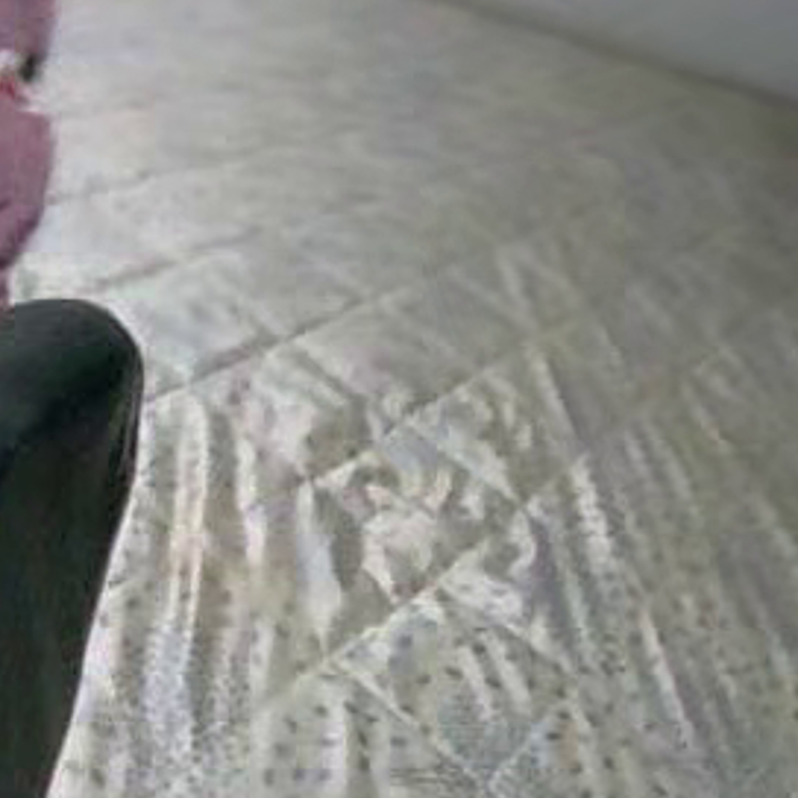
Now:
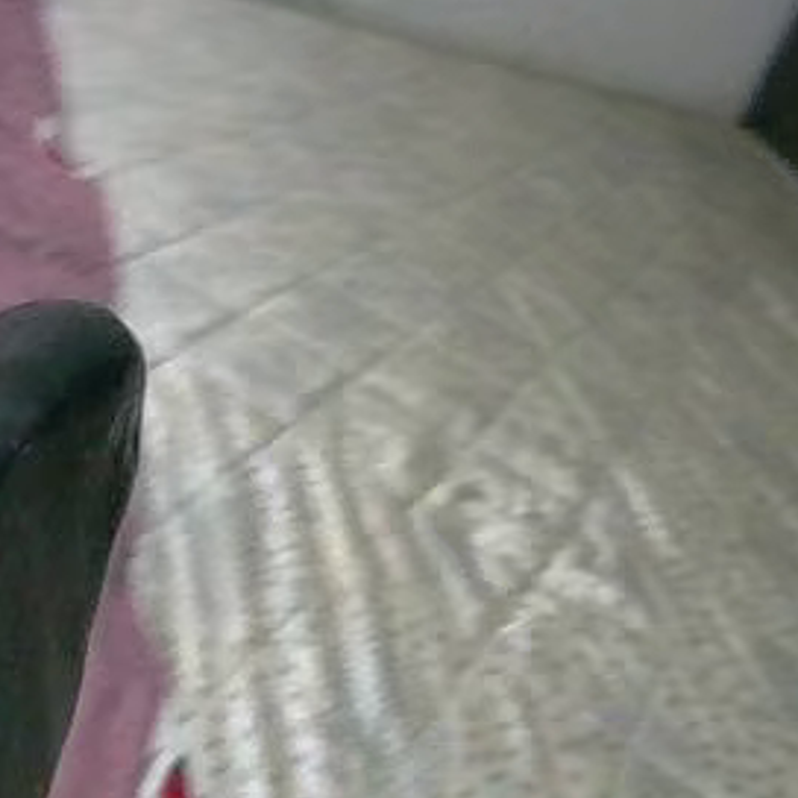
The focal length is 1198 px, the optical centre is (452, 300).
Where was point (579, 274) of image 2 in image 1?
[596, 257]
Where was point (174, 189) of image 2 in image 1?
[142, 135]
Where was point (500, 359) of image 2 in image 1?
[466, 337]
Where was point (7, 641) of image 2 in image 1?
on the gripper
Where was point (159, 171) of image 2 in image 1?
[133, 117]
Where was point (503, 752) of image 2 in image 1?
[313, 772]
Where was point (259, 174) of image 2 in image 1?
[246, 127]
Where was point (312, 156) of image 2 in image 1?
[316, 115]
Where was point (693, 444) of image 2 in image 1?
[679, 449]
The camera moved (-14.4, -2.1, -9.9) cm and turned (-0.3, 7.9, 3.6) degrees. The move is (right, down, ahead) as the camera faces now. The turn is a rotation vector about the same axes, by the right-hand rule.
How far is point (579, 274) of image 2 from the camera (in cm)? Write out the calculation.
Match in image 1: (596, 257)
Lens distortion: small
Without the rotation = (596, 257) rotated by (0.3, -7.9, -3.6) degrees = (427, 247)
Parallax in x = 427 - 579 = -152 px
Pixels from centre = 427 - 452 = -25 px
Depth = (focal length · move right - pixels from centre · move ahead) / parallax = (1198 · (-14.4) - (-25) · (-9.9)) / (-152) = (-17251.2 - 247.5) / (-152) = -17498.7 / (-152) = 115.1 cm
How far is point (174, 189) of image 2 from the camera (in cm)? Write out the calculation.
Match in image 1: (142, 135)
Lens distortion: small
Without the rotation = (142, 135) rotated by (0.3, -7.9, -3.6) degrees = (-53, 147)
Parallax in x = -53 - 174 = -227 px
Pixels from centre = -53 - 452 = -505 px
Depth = (focal length · move right - pixels from centre · move ahead) / parallax = (1198 · (-14.4) - (-505) · (-9.9)) / (-227) = (-17251.2 - 4999.5) / (-227) = -22250.7 / (-227) = 98.0 cm
